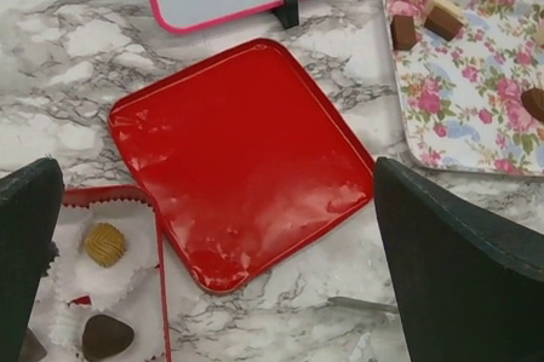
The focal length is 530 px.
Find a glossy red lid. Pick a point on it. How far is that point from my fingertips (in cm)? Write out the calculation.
Where the fingertips would meet: pixel (215, 170), depth ~ 14.9 cm
Glossy red lid: pixel (245, 154), depth ~ 45.2 cm
Forward = object depth - fingertip depth = 45.2 - 14.9 = 30.3 cm
Right of the fingertips ~ 1.1 cm
Down from the fingertips ~ 2.5 cm
Straight-line distance = sqrt(forward**2 + right**2 + down**2) = sqrt(30.3**2 + 1.1**2 + 2.5**2) = 30.4 cm
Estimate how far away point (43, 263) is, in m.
0.134
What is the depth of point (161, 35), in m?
0.505
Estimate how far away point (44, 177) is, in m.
0.134
